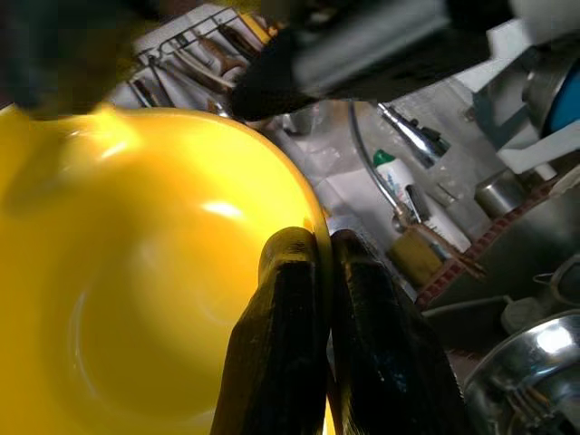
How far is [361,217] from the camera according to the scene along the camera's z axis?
725 millimetres

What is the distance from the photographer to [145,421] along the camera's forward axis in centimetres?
13.9

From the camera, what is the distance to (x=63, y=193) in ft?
0.465

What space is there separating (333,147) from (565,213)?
42.6 cm

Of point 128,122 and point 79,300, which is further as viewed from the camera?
point 79,300

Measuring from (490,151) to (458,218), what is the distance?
0.164 m

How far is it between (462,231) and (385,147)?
21.6cm

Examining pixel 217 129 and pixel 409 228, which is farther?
pixel 409 228

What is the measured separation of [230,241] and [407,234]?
0.609 meters

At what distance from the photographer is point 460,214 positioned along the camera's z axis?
2.257 feet

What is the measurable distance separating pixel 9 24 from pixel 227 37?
2.488ft

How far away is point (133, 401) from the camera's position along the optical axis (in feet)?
0.462

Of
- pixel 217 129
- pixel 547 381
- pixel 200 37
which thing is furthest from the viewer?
pixel 200 37

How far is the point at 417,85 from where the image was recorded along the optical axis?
3.71 inches

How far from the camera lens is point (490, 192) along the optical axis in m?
0.701

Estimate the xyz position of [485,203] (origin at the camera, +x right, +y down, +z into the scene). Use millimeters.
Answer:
(374, -26, 714)

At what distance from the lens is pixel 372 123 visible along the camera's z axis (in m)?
0.705

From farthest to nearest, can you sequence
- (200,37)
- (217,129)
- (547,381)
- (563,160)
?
(200,37)
(563,160)
(547,381)
(217,129)

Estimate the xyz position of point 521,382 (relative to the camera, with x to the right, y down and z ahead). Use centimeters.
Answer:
(16.9, 12.4, 27.0)

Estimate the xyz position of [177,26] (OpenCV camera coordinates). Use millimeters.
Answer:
(-240, -387, 739)

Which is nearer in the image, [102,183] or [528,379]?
[102,183]

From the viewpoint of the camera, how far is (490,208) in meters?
0.711

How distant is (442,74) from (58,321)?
0.532 ft
